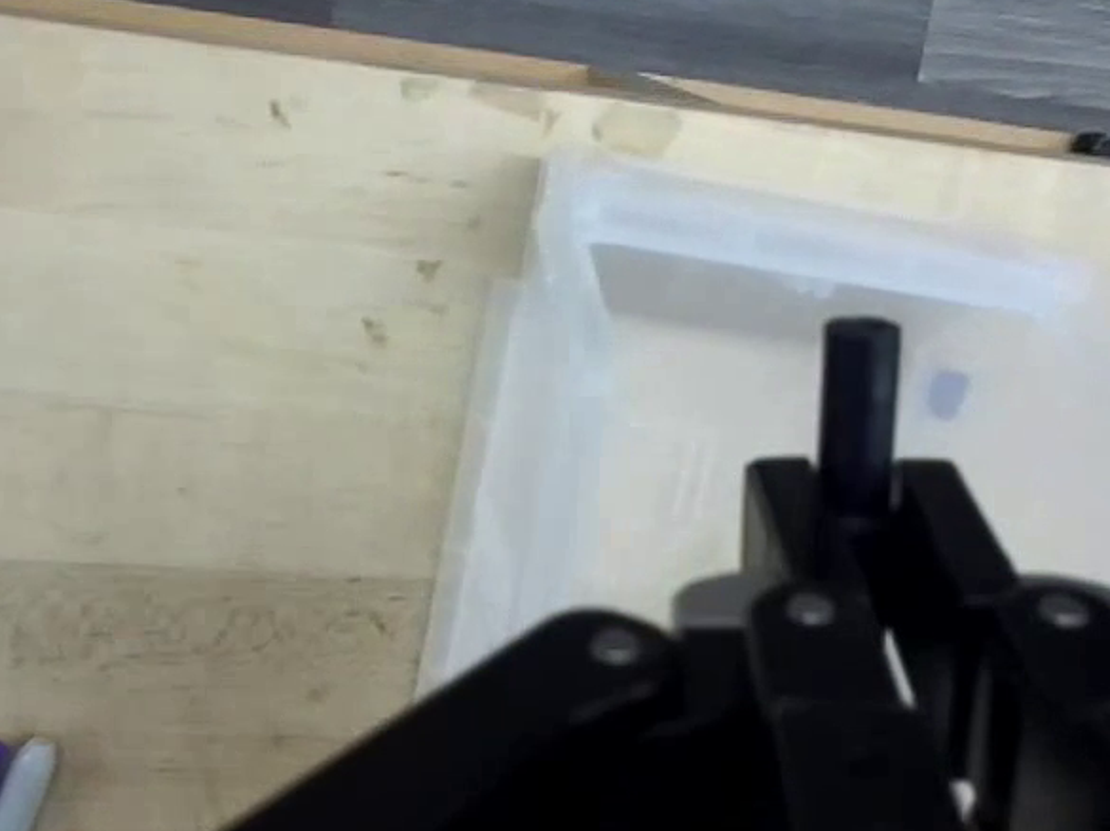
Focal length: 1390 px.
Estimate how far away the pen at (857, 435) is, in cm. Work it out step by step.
Real span ~ 2.6 cm
Edge pixels: (853, 526), (863, 318)
Span in pixels = sqrt((863 - 853)**2 + (526 - 318)**2) = 208 px
Distance = focal length * real span / span in pixels = 1390 * 2.6 / 208 = 17.4 cm
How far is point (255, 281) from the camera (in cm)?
35.4
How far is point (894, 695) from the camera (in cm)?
11.0
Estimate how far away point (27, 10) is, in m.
0.33
